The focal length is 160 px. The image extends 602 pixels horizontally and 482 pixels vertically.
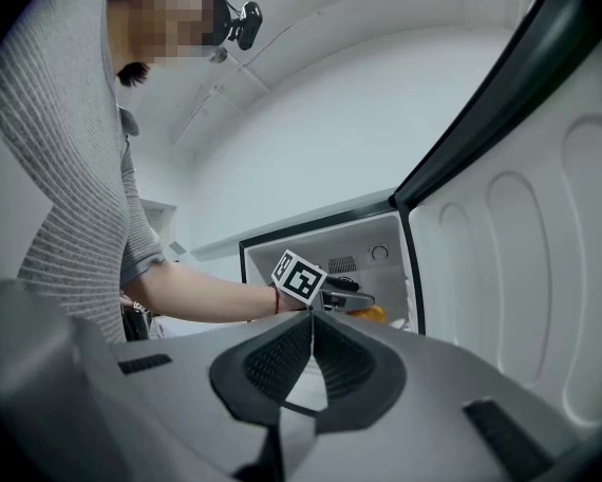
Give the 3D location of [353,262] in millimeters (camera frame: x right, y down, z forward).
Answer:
(158, 66, 467)

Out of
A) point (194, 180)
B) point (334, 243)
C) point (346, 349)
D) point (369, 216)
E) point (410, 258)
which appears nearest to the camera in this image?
point (346, 349)

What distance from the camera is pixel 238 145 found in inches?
63.42

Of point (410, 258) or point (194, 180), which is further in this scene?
point (194, 180)

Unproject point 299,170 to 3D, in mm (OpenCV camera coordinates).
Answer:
(-15, -525, 1132)

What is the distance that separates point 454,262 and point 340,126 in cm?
121.3

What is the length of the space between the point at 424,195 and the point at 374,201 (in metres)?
0.842

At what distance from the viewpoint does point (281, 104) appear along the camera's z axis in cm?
130.9

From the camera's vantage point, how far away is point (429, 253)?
5.39 inches

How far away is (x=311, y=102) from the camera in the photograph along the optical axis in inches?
44.16

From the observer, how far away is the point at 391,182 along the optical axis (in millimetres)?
802

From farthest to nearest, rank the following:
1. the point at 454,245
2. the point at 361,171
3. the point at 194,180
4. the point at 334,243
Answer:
1. the point at 194,180
2. the point at 361,171
3. the point at 334,243
4. the point at 454,245

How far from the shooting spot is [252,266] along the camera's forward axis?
1.389 ft

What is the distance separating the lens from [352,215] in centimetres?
27.2

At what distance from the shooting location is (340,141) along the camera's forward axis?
0.970 meters

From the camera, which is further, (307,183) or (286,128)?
(286,128)

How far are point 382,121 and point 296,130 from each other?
69.6 cm

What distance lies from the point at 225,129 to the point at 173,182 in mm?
1145

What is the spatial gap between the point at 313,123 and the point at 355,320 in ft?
4.628

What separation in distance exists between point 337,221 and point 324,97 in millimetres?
1399

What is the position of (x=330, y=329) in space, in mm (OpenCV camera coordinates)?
(17, 53, 89)

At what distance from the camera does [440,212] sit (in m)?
0.121

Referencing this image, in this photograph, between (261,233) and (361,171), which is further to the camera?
(261,233)
